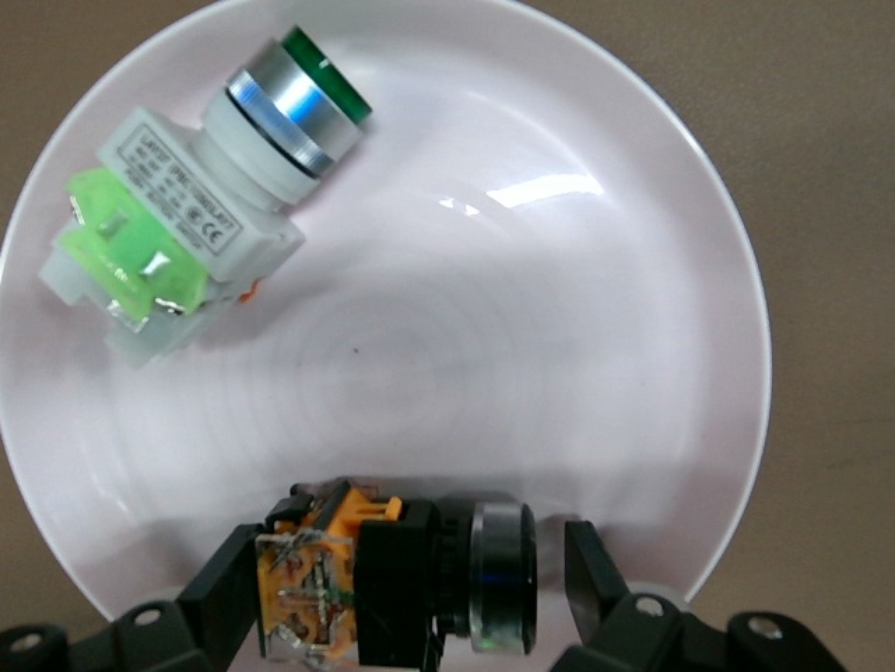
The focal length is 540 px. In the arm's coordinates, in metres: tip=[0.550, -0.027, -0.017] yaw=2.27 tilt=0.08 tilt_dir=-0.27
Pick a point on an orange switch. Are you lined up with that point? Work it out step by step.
Orange switch: pixel (399, 581)
Spot straight below the gripper: (414, 535)
Error right in the picture ≈ 0.001 m
Error up in the picture ≈ 0.010 m, after correcting for the viewing angle (in raw pixels, the point is below the landing spot)
Picture right, in the arm's axes = (cos(yaw), sin(yaw)) = (cos(2.27), sin(2.27)) = (-0.644, 0.765)
Picture up, in the arm's axes = (-sin(yaw), cos(yaw)) = (-0.765, -0.644)
Move = error right × picture right + error up × picture up = 0.001 × (-0.644, 0.765) + 0.010 × (-0.765, -0.644) = (-0.008, -0.006) m
Target = tip + move = (0.550, -0.027) + (-0.008, -0.006) = (0.542, -0.033) m
Length of the move = √((-0.008)² + (-0.006)²) = 0.010 m
Lined up (within 0.02 m)? 0.010 < 0.02, so yes
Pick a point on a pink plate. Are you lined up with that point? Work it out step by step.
Pink plate: pixel (657, 350)
Spot straight below the gripper: (414, 535)
Error right in the picture ≈ 0.064 m
Error up in the picture ≈ 0.060 m
Picture right, in the arm's axes = (cos(yaw), sin(yaw)) = (cos(2.27), sin(2.27)) = (-0.644, 0.765)
Picture up, in the arm's axes = (-sin(yaw), cos(yaw)) = (-0.765, -0.644)
Move = error right × picture right + error up × picture up = 0.064 × (-0.644, 0.765) + 0.060 × (-0.765, -0.644) = (-0.087, 0.010) m
Target = tip + move = (0.550, -0.027) + (-0.087, 0.010) = (0.463, -0.017) m
Length of the move = √((-0.087)² + 0.010²) = 0.088 m
Lined up (within 0.02 m)? 0.088 ≥ 0.02, so no
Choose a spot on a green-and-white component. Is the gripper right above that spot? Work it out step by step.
Green-and-white component: pixel (196, 224)
Spot straight below the gripper: (414, 535)
Error right in the picture ≈ -0.040 m
Error up in the picture ≈ 0.091 m
Picture right, in the arm's axes = (cos(yaw), sin(yaw)) = (cos(2.27), sin(2.27)) = (-0.644, 0.765)
Picture up, in the arm's axes = (-sin(yaw), cos(yaw)) = (-0.765, -0.644)
Move = error right × picture right + error up × picture up = -0.040 × (-0.644, 0.765) + 0.091 × (-0.765, -0.644) = (-0.044, -0.089) m
Target = tip + move = (0.550, -0.027) + (-0.044, -0.089) = (0.506, -0.116) m
Length of the move = √((-0.044)² + (-0.089)²) = 0.099 m
Lined up (within 0.02 m)? 0.099 ≥ 0.02, so no
